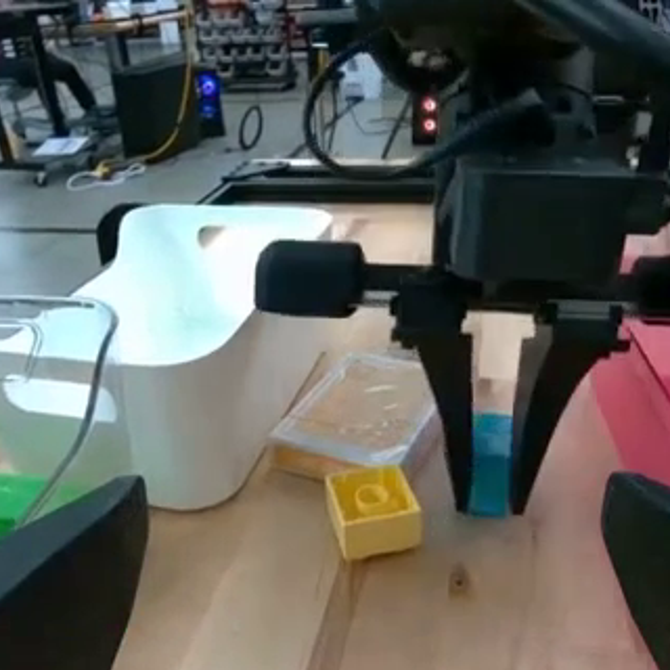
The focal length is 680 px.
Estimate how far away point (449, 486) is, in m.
0.310
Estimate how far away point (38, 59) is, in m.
3.712
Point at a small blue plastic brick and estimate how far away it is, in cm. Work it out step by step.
Pixel: (488, 465)
Endpoints: (489, 516), (493, 412)
Size in the image = √((493 - 489)² + (516 - 412)²) = 104 px
Actual size ≈ 4.4 cm
Distance = focal length × actual size / size in the image = 680 × 4.4 / 104 = 28.8 cm
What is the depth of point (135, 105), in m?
3.801
